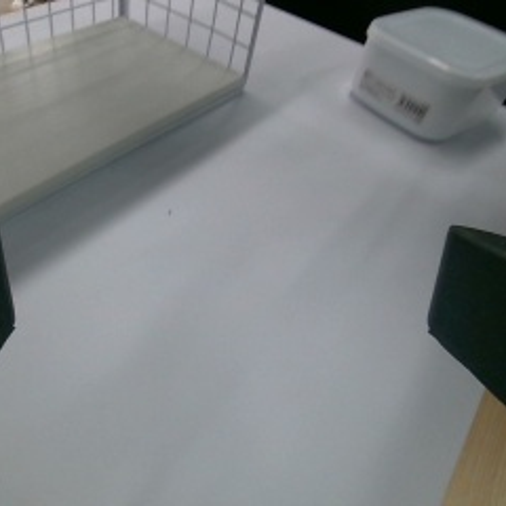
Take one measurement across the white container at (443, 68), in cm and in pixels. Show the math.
True span ~ 13.1 cm
Edge pixels: (366, 42), (502, 104)
Span in the image = sqrt((502 - 366)**2 + (104 - 42)**2) = 149 px
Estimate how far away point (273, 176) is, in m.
0.333
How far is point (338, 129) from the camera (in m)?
0.387
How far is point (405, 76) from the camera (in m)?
0.369
